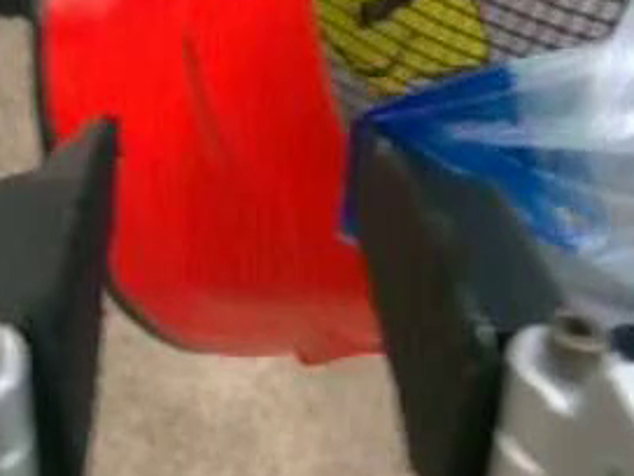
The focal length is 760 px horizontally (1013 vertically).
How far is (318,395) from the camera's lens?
0.59 metres

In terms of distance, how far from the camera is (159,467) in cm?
47.8

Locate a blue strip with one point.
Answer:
(488, 113)

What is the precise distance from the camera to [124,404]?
0.48m

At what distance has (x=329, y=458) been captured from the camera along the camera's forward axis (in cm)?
57.0

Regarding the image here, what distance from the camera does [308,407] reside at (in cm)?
57.6

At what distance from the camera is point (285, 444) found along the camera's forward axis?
0.55 meters

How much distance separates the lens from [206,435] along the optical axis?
509mm
